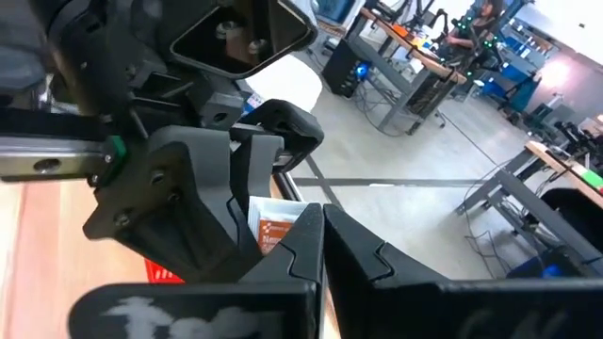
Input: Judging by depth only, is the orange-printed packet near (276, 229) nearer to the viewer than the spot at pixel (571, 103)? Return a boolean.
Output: true
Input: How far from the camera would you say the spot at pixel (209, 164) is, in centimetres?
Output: 10.8 centimetres
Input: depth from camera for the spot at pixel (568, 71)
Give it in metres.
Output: 4.744 metres
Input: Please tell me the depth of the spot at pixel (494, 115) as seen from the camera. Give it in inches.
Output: 213.7 inches
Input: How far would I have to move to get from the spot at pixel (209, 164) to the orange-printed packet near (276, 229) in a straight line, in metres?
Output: 0.036 metres
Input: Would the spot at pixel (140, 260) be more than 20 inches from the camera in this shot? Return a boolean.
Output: false
